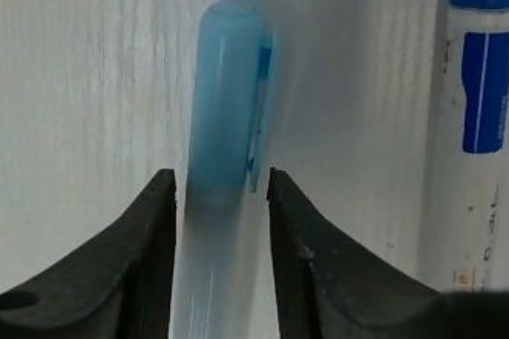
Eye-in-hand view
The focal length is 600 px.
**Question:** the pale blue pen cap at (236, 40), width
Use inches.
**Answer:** ~0.8 inches

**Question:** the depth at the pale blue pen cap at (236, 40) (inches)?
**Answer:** ~5.6 inches

